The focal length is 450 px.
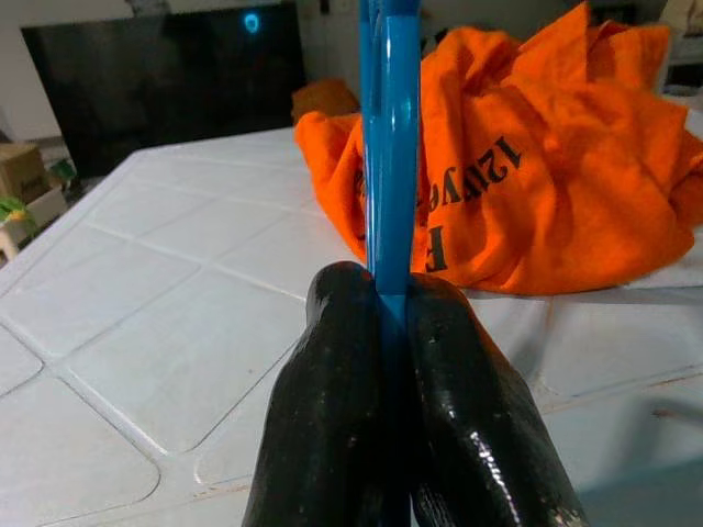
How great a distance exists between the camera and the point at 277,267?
0.986 feet

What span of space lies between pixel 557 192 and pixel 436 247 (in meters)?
0.071

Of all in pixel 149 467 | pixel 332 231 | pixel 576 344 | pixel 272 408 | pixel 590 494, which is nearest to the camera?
pixel 272 408

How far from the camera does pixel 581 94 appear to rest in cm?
25.2

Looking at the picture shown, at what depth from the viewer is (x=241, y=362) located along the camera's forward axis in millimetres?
212

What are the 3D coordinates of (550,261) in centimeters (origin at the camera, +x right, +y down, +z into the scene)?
(10.2, -0.1, 23.7)

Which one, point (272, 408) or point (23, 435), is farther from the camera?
point (23, 435)

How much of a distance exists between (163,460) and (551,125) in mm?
249

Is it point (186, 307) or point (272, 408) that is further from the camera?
point (186, 307)

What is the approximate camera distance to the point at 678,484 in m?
0.141

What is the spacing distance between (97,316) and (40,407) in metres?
0.076

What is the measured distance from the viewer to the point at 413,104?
2.79 inches

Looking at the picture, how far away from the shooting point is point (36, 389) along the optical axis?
206 mm

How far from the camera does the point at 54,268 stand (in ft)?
1.091

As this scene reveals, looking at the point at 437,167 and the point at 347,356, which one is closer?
the point at 347,356

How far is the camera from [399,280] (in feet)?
0.261

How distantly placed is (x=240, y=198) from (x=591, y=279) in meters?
0.333

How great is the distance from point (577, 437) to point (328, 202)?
0.226 metres

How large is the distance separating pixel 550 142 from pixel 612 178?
0.037 m

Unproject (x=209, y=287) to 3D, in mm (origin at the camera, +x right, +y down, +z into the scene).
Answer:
(-97, 15, 284)

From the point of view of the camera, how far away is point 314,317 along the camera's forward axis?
7.5cm

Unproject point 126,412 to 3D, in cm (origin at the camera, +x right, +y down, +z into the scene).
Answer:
(-10.1, 6.4, 18.9)

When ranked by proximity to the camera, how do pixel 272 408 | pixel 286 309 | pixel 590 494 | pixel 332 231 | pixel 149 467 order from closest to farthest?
pixel 272 408, pixel 590 494, pixel 149 467, pixel 286 309, pixel 332 231
